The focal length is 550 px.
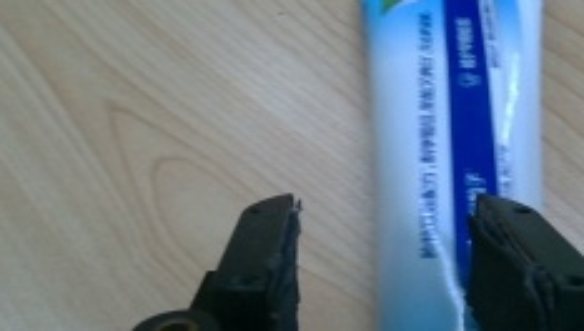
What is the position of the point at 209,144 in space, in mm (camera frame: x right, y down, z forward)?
(-26, -6, 179)

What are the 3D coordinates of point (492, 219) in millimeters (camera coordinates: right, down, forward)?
(34, 9, 90)

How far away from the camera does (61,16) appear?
21.6 cm

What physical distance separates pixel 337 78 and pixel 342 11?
2.7 centimetres

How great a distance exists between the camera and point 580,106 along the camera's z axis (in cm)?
15.8

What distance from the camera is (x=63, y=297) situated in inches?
6.59

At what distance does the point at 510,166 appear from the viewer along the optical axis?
0.441 ft

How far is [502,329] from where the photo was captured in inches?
3.19

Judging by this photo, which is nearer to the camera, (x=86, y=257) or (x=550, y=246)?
(x=550, y=246)

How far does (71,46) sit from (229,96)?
0.220 ft

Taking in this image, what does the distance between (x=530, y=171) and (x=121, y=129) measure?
13.0 centimetres

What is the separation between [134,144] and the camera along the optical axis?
0.18 m

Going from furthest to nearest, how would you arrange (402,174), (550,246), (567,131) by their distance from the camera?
1. (567,131)
2. (402,174)
3. (550,246)

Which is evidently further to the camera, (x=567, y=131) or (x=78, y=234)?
(x=78, y=234)

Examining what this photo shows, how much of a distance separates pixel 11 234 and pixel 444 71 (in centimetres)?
14.3

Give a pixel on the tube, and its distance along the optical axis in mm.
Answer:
[447,159], 132 mm

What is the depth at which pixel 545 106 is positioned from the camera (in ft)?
0.52

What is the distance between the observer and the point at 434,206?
12.8 centimetres
